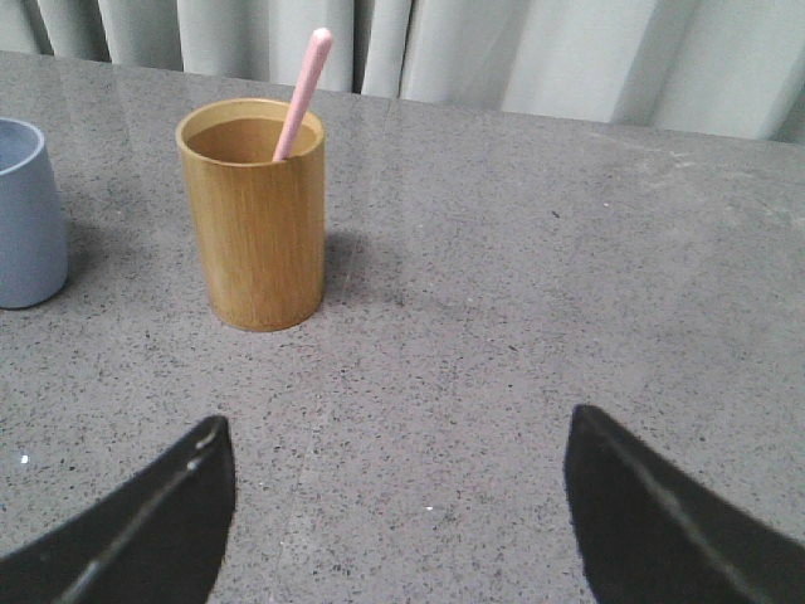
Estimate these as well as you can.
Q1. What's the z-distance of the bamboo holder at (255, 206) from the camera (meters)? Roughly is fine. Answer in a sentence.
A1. As far as I can tell, the bamboo holder is 0.34 metres from the camera.

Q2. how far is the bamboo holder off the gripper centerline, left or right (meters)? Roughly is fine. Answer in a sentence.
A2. Lining my fingers up with the bamboo holder takes a sideways move of 0.08 metres to the left.

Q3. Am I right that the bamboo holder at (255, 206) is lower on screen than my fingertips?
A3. No.

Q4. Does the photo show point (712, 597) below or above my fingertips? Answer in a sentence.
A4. Point (712, 597) appears below the fingertips in the photo.

